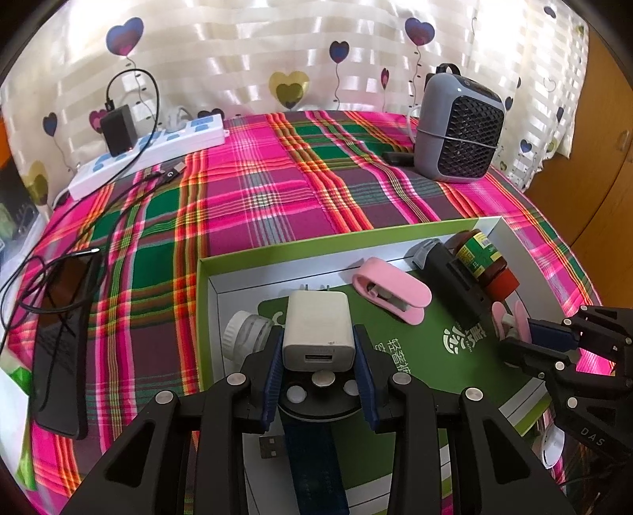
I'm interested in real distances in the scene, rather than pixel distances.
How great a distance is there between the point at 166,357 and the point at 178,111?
33.2 cm

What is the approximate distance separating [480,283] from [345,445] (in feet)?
0.456

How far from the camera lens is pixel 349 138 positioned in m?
0.306

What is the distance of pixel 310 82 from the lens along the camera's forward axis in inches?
12.99

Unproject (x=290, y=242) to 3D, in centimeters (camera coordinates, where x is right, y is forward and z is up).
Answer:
(-1.4, 13.1, 1.4)

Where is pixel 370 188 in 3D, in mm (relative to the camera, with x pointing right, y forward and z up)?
(53, 224, 79)

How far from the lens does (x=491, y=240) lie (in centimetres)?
18.4

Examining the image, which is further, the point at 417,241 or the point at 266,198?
the point at 266,198

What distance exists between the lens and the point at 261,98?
33.2 centimetres

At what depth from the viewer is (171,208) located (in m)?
0.196

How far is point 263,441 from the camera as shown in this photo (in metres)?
0.097

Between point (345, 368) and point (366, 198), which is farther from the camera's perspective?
point (366, 198)

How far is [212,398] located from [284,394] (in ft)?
0.130

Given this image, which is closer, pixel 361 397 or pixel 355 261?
pixel 361 397

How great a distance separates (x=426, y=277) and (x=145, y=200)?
0.272 meters

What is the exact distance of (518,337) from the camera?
4.36 inches

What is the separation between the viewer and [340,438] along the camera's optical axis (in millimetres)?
102

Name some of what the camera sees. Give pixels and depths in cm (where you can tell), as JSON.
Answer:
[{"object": "small clear jar", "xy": [245, 335]}, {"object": "white USB charger", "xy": [319, 327], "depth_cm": 11.0}, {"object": "green-rimmed box", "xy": [302, 245], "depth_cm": 13.5}, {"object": "blue strap", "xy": [313, 456], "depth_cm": 8.4}, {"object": "black adapter", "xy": [118, 131]}, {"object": "plaid cloth", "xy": [257, 186], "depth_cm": 21.8}]
